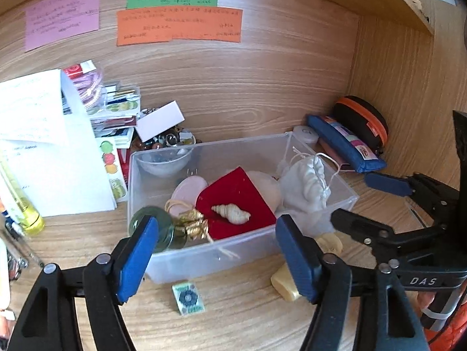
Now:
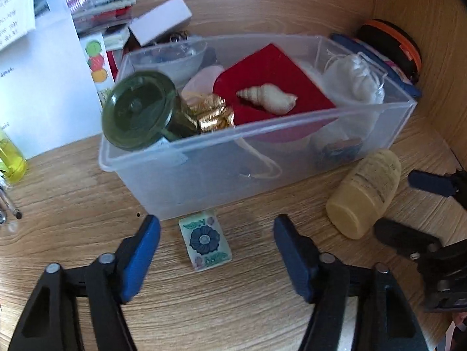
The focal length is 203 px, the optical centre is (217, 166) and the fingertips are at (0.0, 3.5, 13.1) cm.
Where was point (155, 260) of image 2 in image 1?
[156, 309]
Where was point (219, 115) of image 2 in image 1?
[199, 225]
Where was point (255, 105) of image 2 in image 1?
[222, 217]
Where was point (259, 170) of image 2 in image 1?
[224, 258]
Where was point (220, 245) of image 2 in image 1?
[198, 302]
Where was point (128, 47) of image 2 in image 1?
[133, 140]
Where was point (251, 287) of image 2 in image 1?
[217, 327]
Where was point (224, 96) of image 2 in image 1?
[202, 212]
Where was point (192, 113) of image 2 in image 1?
[181, 221]
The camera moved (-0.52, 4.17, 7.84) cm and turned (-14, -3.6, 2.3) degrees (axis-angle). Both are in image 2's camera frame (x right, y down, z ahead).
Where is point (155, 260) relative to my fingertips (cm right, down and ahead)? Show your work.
In image 1: (156, 309)
Lens distortion: too large to triangulate
Estimated depth ≈ 12.3 cm
Right of the camera ≈ -4.2 cm
Down from the camera ≈ 6.4 cm
Offset = (right, down, depth) − fingertips = (-4.2, 6.4, 12.3) − (0.0, 3.5, 13.1) = (-4.2, 2.9, -0.8) cm
If I closed now, would that point be between the fingertips? no
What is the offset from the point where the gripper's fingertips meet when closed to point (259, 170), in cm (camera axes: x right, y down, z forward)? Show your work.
In image 1: (224, 258)
Lens distortion: too large to triangulate
Estimated depth ≈ 12.3 cm
Right of the camera = (x − centre x) × depth / focal length = (259 − 217) × 12.3 / 203 = 2.5 cm
Down from the camera = (y − centre y) × depth / focal length = (170 − 166) × 12.3 / 203 = 0.2 cm
Offset = (right, down, depth) − fingertips = (2.5, 0.2, 12.3) − (0.0, 3.5, 13.1) = (2.5, -3.3, -0.8) cm
If I closed now, would that point be between the fingertips? no
